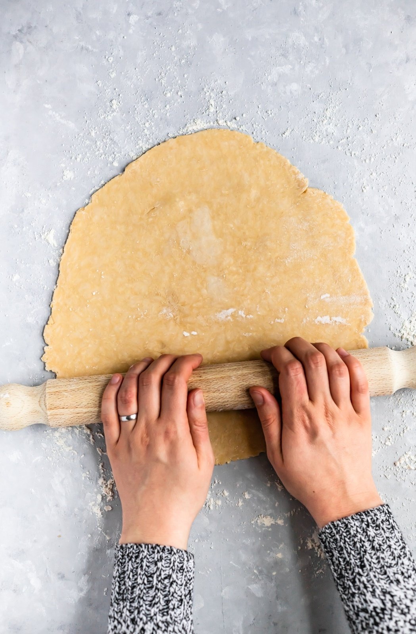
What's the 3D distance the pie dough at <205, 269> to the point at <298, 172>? 13.1 cm
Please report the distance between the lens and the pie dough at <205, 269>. 55.8 cm
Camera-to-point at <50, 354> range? 56.4 cm
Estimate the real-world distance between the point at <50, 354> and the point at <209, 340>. 15.4 cm
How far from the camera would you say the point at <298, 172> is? 56.6 cm
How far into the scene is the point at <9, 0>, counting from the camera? 58.4 cm
